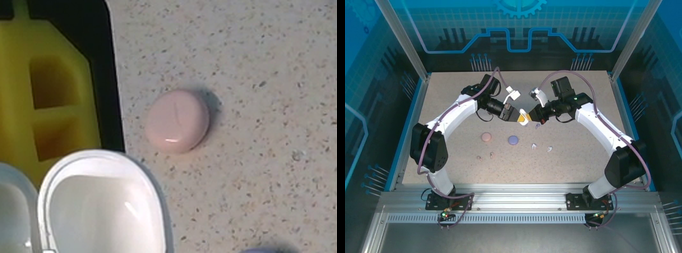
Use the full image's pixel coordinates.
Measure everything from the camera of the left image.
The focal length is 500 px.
<question>Say which is more distant from the camera: pixel (9, 98) or the closed pink case located at (178, 120). Use a full sentence.</question>
<answer>Out of pixel (9, 98) and the closed pink case located at (178, 120), the one further from the camera is the closed pink case located at (178, 120).</answer>
<question>Check whether pixel (33, 91) lies at a greater depth than pixel (310, 13).</question>
<answer>no</answer>
<question>What is the direct line distance between pixel (322, 185) and pixel (261, 215)? Tell me briefly.</question>
<answer>The distance separating pixel (322, 185) and pixel (261, 215) is roughly 1.7 in.</answer>
<question>Please report the distance between the lens and pixel (105, 61). Tell me briefly.</question>
<answer>The distance between the lens and pixel (105, 61) is 4.1 in.</answer>
<question>what is distance of pixel (261, 215) to the camera
Tell me briefly.</question>
<answer>Measured from the camera, pixel (261, 215) is 12.8 in away.</answer>
<question>What depth does the camera see pixel (27, 145) at? Tell me briefly.</question>
<answer>The distance from the camera to pixel (27, 145) is 3.6 in.</answer>
<question>Tell me the distance from the viewpoint to pixel (322, 185). Use a full sentence.</question>
<answer>Seen from the camera, pixel (322, 185) lies at a depth of 12.4 in.</answer>
<question>What distance separates pixel (33, 91) from pixel (9, 98)? Tell me briefly.</question>
<answer>The Euclidean distance from pixel (33, 91) to pixel (9, 98) measures 0.4 in.</answer>
